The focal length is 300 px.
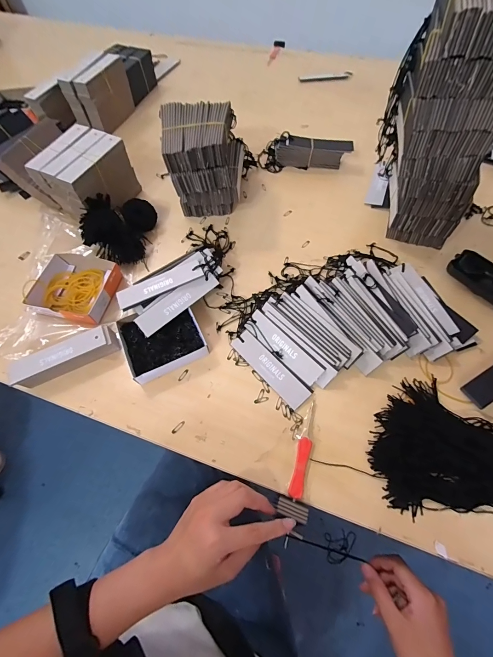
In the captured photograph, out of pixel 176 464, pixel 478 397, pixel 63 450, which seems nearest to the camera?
pixel 478 397

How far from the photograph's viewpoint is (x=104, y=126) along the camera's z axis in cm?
66.4

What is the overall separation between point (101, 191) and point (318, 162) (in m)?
0.407

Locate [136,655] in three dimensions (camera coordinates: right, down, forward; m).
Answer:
(-0.111, 0.329, 0.302)

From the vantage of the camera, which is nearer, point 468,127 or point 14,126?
point 468,127

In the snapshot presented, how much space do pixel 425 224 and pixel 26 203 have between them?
0.719m

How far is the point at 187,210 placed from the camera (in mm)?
538

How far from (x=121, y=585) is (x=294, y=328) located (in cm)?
33.8

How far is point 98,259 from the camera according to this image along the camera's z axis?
0.514 m

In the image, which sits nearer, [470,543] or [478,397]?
[470,543]

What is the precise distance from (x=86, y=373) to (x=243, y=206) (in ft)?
1.280

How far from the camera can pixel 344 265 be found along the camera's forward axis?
1.537 feet

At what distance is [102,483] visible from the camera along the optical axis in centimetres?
100.1

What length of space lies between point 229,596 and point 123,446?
67.9cm

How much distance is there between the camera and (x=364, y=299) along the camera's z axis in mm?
428

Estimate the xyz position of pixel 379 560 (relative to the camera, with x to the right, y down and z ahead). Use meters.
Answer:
(0.162, 0.283, 0.367)

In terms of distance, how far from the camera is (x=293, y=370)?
0.401 m

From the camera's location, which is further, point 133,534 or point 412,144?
point 133,534

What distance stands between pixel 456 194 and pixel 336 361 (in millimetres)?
275

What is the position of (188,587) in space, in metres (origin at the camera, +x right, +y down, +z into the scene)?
(-0.057, 0.254, 0.295)

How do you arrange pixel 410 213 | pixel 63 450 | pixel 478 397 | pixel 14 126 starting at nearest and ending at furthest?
pixel 478 397, pixel 410 213, pixel 14 126, pixel 63 450

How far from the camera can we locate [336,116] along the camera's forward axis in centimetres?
68.9

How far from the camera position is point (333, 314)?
1.366ft
